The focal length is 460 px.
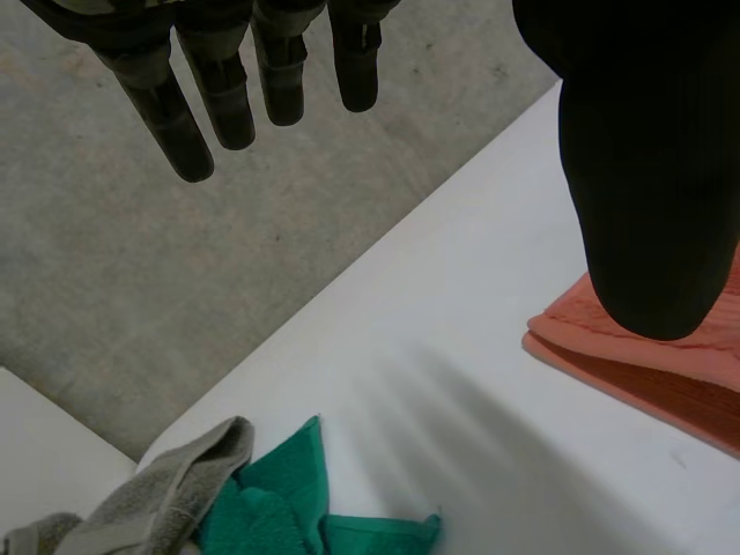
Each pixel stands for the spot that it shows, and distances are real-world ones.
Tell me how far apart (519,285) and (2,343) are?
611mm

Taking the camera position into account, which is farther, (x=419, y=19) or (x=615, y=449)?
(x=419, y=19)

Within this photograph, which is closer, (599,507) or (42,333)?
(599,507)

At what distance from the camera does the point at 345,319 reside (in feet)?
1.749

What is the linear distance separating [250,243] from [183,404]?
25.0 cm

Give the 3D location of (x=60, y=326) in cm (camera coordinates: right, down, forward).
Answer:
(-39.6, 5.8, 57.4)

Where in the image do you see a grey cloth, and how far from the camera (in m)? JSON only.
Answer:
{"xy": [175, 491], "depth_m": 0.333}

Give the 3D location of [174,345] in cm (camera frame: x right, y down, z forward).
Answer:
(-27.2, 8.8, 62.3)

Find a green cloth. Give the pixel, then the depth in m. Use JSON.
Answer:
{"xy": [290, 498], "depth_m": 0.326}

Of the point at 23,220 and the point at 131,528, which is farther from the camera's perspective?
the point at 23,220

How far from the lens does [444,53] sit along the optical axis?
658 mm

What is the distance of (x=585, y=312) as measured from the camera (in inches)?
11.07

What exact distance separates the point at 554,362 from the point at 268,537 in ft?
0.668

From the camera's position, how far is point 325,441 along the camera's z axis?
365 millimetres

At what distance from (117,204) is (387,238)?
35.7 cm

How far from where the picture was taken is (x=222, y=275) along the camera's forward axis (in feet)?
2.049

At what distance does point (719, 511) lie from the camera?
17.2cm

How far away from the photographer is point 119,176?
1.837 ft

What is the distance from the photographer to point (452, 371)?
33.4 centimetres
